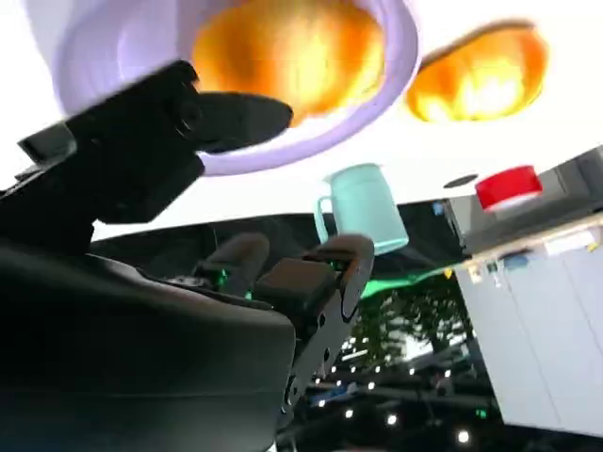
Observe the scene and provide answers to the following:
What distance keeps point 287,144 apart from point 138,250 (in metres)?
0.623

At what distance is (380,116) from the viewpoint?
0.851 ft

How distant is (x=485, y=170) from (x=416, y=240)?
0.442 metres

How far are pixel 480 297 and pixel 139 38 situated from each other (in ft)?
7.657

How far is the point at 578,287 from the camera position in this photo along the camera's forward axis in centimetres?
168.4

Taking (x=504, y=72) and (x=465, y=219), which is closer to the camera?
(x=504, y=72)

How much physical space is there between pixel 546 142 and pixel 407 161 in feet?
0.690

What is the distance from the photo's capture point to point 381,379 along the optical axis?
14.589 feet

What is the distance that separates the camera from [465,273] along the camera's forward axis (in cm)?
221.9

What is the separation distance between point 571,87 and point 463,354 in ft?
14.283

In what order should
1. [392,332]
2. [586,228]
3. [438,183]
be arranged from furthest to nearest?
[392,332], [586,228], [438,183]

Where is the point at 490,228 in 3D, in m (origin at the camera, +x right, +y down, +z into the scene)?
(0.902, -0.006, 1.756)

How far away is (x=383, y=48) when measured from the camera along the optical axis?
0.209 m

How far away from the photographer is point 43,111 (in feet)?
0.697

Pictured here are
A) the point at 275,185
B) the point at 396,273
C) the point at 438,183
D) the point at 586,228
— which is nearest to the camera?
the point at 275,185

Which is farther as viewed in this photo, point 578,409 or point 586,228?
point 578,409

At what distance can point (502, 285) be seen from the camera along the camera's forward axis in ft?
6.603

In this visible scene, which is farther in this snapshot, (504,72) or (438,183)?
(438,183)

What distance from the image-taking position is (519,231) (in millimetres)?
1647

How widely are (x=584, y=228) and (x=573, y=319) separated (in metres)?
0.544

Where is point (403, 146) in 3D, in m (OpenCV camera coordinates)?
(0.109, -0.089, 0.394)

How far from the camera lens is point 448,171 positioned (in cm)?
51.8

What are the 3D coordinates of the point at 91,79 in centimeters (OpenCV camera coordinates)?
(-10.7, -7.7, 18.7)
